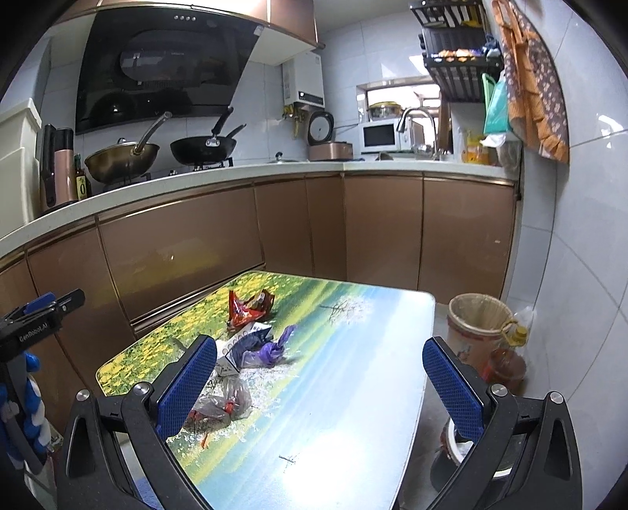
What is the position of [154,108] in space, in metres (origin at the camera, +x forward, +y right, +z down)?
(0.784, -0.813, -0.778)

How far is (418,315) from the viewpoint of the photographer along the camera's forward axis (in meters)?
0.483

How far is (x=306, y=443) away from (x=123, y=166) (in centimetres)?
95.5

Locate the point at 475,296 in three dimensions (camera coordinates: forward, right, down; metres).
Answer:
(0.847, 0.643, 0.120)

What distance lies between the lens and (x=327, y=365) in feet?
1.255

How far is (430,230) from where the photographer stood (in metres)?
1.076

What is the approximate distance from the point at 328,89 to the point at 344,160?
75.7cm

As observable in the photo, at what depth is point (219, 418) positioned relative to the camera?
0.265 meters

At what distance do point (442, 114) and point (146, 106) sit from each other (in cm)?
170.0

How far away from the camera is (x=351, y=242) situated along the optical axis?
1387mm

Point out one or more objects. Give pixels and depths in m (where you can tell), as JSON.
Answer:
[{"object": "small white carton", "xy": [235, 349], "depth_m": 0.367}, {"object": "oil bottle", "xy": [506, 365], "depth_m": 0.549}, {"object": "beige bin", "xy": [477, 325]}, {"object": "red snack wrapper", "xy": [251, 304], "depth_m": 0.498}, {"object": "low table", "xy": [345, 372], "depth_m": 0.361}, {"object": "purple glove", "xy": [267, 351], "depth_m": 0.383}]

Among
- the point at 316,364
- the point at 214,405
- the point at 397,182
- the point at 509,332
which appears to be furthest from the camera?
the point at 397,182

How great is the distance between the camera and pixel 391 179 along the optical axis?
1112mm

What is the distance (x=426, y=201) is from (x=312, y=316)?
843mm

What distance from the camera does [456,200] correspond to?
37.20 inches

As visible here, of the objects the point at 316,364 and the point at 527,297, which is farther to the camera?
the point at 527,297

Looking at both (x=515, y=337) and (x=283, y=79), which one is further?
(x=283, y=79)

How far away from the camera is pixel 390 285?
1324 millimetres
